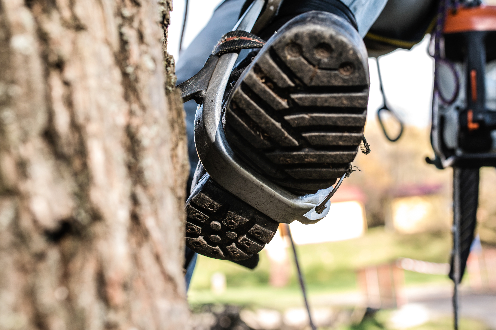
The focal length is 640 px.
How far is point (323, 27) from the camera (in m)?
0.49
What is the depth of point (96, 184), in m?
0.38
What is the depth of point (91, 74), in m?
0.39
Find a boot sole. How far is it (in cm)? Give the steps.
Position in the image: (302, 104)
Endpoints: (278, 184), (330, 14)
Span in the image = √((330 - 278)² + (184 - 14)²) = 178 px
Actual span ≈ 14.0 cm
Depth = focal length × actual span / span in the image = 640 × 14.0 / 178 = 50.3 cm
